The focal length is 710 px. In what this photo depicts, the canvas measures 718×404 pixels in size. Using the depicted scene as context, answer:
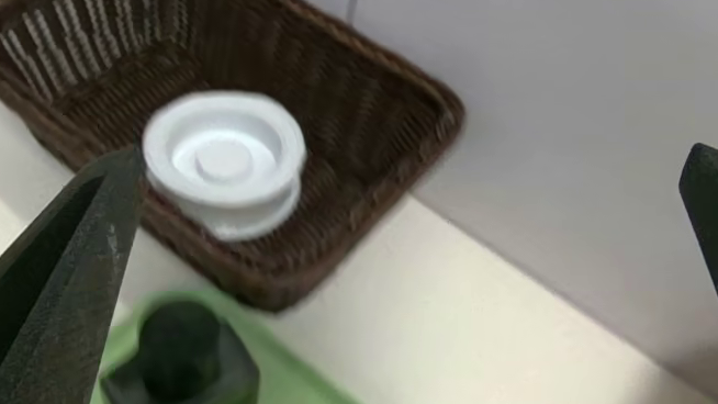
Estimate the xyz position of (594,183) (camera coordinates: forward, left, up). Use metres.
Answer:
(0.438, -0.144, 0.011)

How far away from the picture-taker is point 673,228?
42.1 centimetres

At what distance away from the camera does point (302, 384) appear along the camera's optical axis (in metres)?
0.424

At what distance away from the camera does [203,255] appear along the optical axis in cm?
36.3

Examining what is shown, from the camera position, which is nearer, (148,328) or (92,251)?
(92,251)

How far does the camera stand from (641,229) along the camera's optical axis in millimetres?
436

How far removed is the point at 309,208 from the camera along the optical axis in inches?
19.87

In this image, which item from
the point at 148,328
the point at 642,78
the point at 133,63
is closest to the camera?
the point at 148,328

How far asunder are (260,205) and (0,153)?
0.203 m

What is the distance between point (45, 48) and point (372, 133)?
0.236m

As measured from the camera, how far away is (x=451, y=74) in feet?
1.506

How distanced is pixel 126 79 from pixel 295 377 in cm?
27.6

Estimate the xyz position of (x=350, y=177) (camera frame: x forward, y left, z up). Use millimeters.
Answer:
(523, 6, 18)

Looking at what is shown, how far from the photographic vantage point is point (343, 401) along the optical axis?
41.6 centimetres

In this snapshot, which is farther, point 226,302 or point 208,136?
point 208,136

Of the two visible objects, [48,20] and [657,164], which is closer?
[657,164]

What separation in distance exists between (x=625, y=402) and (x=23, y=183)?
0.429m

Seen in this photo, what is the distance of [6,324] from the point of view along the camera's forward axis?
0.083 m

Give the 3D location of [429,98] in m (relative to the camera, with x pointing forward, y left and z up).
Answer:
(0.457, -0.045, 0.066)

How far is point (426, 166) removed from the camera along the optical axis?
1.361ft

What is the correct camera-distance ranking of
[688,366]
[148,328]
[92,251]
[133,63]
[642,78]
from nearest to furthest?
[92,251] → [148,328] → [642,78] → [688,366] → [133,63]

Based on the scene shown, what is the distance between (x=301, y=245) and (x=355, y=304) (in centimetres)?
5.3

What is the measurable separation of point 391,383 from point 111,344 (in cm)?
17.0
